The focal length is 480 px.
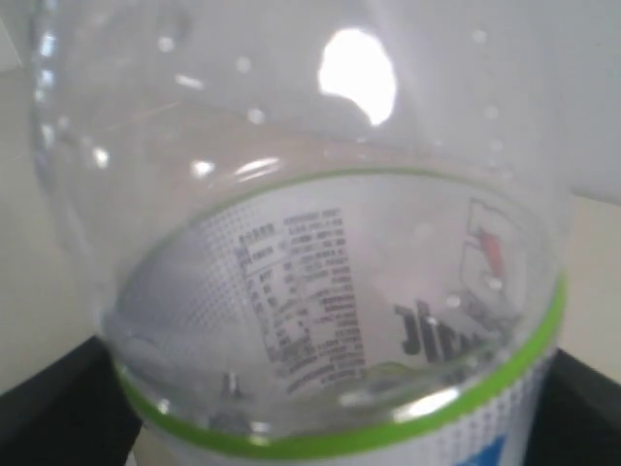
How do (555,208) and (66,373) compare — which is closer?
(66,373)

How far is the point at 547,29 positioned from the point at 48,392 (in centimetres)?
31.3

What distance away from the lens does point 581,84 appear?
11.45 inches

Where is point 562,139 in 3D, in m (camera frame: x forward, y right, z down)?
(0.321, 0.168, -0.050)

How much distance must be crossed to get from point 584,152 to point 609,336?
0.134 m

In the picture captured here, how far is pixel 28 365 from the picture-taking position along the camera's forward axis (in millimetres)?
287

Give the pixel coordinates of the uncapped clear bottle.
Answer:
(320, 273)

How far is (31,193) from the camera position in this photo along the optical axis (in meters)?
0.532

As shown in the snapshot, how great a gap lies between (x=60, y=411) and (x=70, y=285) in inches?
12.39

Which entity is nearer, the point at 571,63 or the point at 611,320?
the point at 611,320

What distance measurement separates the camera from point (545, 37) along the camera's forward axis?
0.961 ft

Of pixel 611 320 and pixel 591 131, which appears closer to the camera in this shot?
pixel 611 320

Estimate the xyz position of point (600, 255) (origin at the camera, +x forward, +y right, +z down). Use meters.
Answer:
(0.279, 0.168, 0.024)

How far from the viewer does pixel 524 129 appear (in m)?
0.332

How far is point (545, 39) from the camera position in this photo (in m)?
0.293

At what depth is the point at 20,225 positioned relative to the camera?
0.464 m

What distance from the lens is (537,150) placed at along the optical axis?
33.5cm

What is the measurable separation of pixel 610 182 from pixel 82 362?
0.328m
